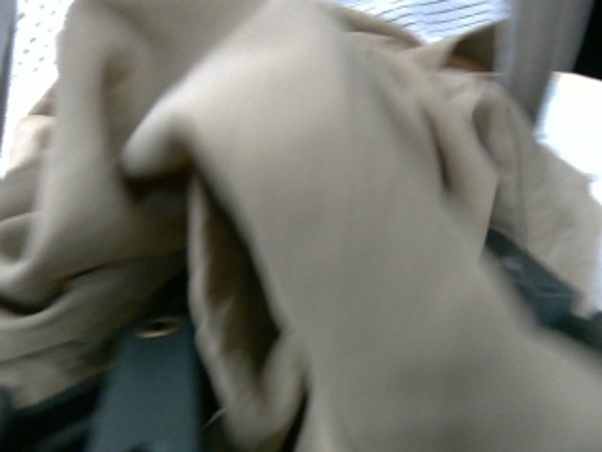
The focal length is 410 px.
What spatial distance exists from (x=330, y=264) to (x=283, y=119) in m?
0.021

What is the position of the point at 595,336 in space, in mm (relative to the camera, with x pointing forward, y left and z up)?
(64, -49, -18)

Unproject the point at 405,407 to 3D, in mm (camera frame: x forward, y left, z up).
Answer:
(54, -14, -25)

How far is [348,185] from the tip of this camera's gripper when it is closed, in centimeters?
5.9

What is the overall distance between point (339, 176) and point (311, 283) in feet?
0.050

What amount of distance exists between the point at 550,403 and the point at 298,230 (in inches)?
1.63

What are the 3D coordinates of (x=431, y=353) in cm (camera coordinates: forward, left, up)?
(5.4, -1.8, -1.7)

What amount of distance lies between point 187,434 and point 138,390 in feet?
0.036

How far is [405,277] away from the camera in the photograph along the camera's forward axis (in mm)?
56

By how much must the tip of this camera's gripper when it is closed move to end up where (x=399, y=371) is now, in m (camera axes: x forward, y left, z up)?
(-0.058, 0.005, -0.013)

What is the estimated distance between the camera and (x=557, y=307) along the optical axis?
6.9 centimetres

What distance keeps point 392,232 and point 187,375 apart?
0.123 feet

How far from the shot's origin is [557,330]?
66mm

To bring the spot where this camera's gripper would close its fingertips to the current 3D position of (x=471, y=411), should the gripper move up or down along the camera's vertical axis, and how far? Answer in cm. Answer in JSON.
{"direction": "down", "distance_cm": 1.8}

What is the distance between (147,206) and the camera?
0.074 metres

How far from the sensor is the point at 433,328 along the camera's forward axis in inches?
2.14

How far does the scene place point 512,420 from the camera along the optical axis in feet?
0.170

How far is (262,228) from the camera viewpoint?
57mm

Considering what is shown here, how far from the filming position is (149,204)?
7.4cm

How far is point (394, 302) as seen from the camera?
5.5 centimetres
